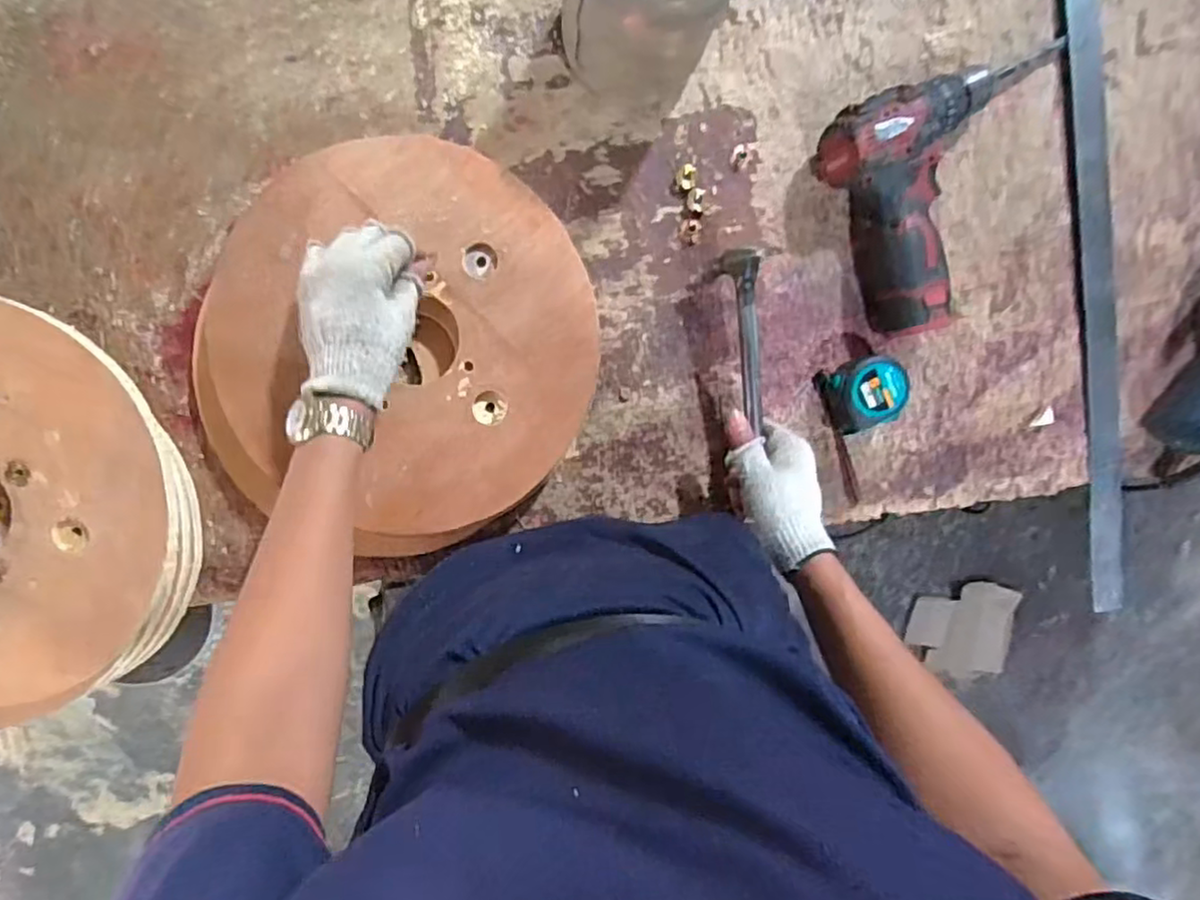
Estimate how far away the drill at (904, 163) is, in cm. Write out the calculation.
Edges: (1055, 39), (933, 328)
Real size ≈ 26.7 cm
Apparent size = √((1055 - 933)² + (328 - 39)²) = 314 px
Focal length ≈ 650 px
Distance = focal length · real size / apparent size = 650 · 26.7 / 314 = 55.3 cm
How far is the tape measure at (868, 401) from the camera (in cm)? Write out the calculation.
Edges: (823, 409), (909, 379)
Real size ≈ 8.2 cm
Apparent size = √((909 - 823)² + (409 - 379)²) = 91 px
Distance = focal length · real size / apparent size = 650 · 8.2 / 91 = 58.6 cm
